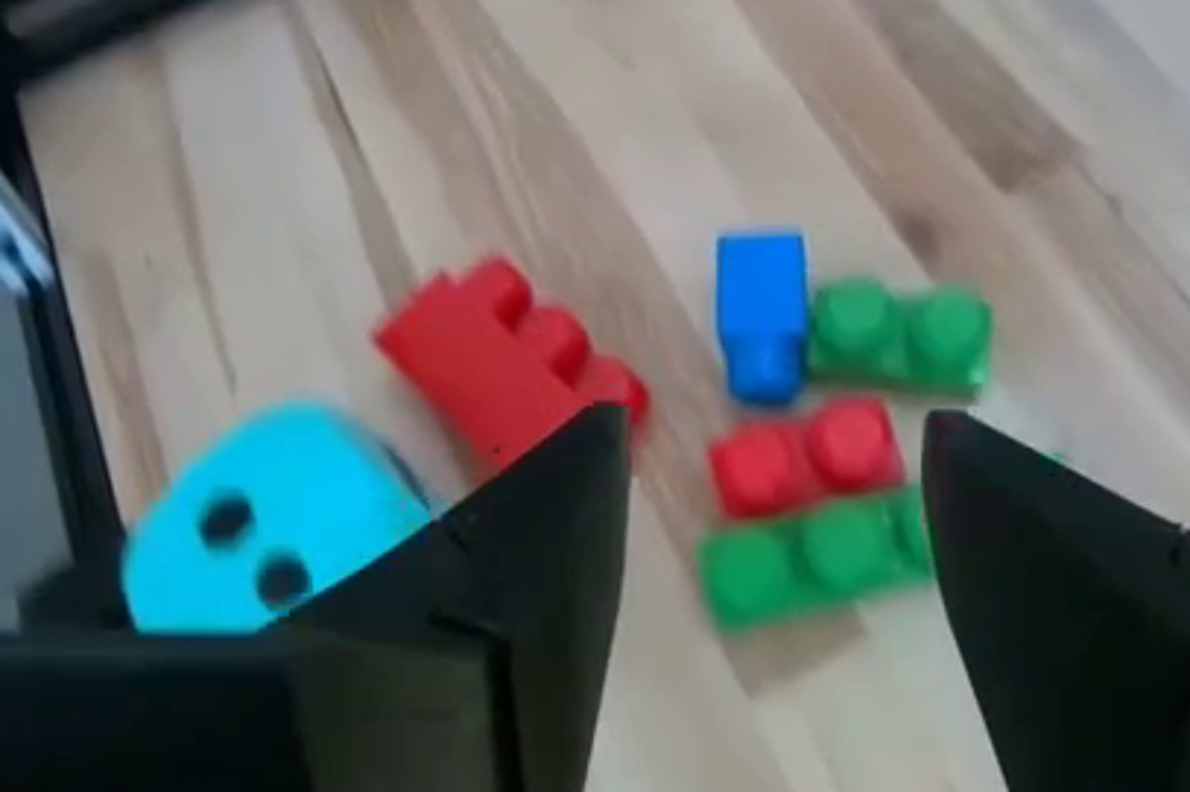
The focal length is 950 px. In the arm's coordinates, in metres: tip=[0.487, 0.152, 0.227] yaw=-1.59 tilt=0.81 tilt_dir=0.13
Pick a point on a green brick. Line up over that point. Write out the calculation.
Green brick: pixel (814, 559)
Where the gripper would land: (826, 629)
Offset right in the picture ≈ -0.001 m
Offset up in the picture ≈ 0.018 m
Picture right, in the arm's axes = (cos(yaw), sin(yaw)) = (cos(-1.59), sin(-1.59)) = (-0.019, -1.000)
Picture up, in the arm's axes = (-sin(yaw), cos(yaw)) = (1.000, -0.019)
Move = offset right × picture right + offset up × picture up = -0.001 × (-0.019, -1.000) + 0.018 × (1.000, -0.019) = (0.018, 0.001) m
Goal = tip + move = (0.487, 0.152) + (0.018, 0.001) = (0.505, 0.153) m
Length of the move = √(0.018² + 0.001²) = 0.018 m
Already lined up (within 0.02 m)? 0.018 < 0.02, so yes
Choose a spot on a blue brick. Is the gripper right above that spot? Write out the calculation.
Blue brick: pixel (761, 296)
Where the gripper would land: (826, 629)
Offset right in the picture ≈ -0.016 m
Offset up in the picture ≈ 0.109 m
Picture right, in the arm's axes = (cos(yaw), sin(yaw)) = (cos(-1.59), sin(-1.59)) = (-0.019, -1.000)
Picture up, in the arm's axes = (-sin(yaw), cos(yaw)) = (1.000, -0.019)
Move = offset right × picture right + offset up × picture up = -0.016 × (-0.019, -1.000) + 0.109 × (1.000, -0.019) = (0.109, 0.014) m
Goal = tip + move = (0.487, 0.152) + (0.109, 0.014) = (0.596, 0.166) m
Length of the move = √(0.109² + 0.014²) = 0.110 m
Lined up (within 0.02 m)? 0.110 ≥ 0.02, so no
